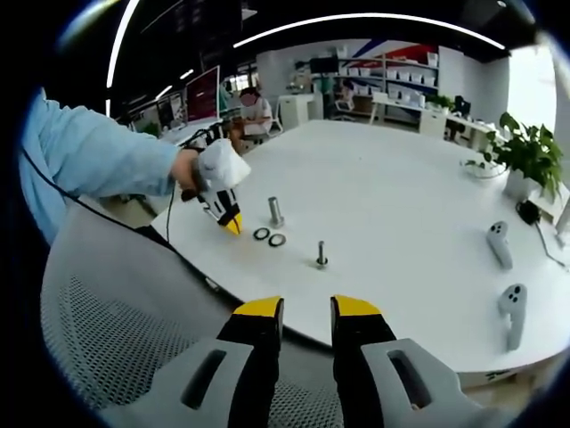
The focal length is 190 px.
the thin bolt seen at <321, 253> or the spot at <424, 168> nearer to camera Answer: thin bolt seen at <321, 253>
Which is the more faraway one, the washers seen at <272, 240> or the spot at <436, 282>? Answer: washers seen at <272, 240>
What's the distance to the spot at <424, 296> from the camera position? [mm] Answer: 237
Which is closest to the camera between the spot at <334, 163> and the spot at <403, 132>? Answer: spot at <334, 163>
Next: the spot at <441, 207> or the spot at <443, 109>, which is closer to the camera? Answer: spot at <441, 207>
